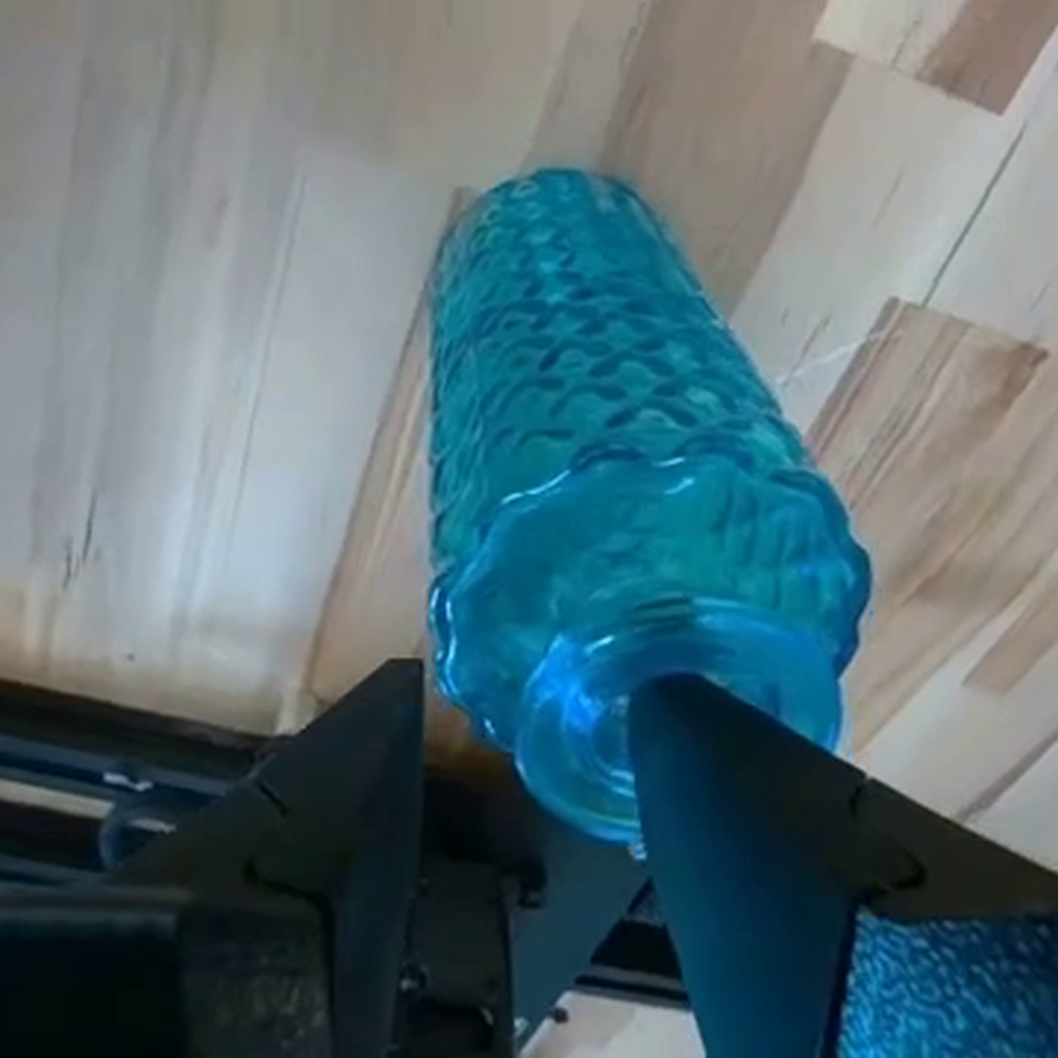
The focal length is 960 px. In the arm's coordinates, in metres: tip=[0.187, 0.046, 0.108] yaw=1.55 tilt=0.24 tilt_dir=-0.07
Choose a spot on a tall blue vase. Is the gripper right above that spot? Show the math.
Tall blue vase: at (639, 592)
Spot straight below the gripper: (540, 703)
Error right in the picture ≈ 0.009 m
Error up in the picture ≈ 0.018 m
Picture right, in the arm's axes = (cos(yaw), sin(yaw)) = (cos(1.55), sin(1.55)) = (0.021, 1.000)
Picture up, in the arm's axes = (-sin(yaw), cos(yaw)) = (-1.000, 0.021)
Move = error right * picture right + error up * picture up = 0.009 * (0.021, 1.000) + 0.018 * (-1.000, 0.021) = (-0.018, 0.009) m
Target = tip + move = (0.187, 0.046) + (-0.018, 0.009) = (0.169, 0.055) m
Distance to move = sqrt((-0.018)^2 + 0.009^2) = 0.02012 m
Lined up (within 0.02 m)? 0.02012 >= 0.02, so no
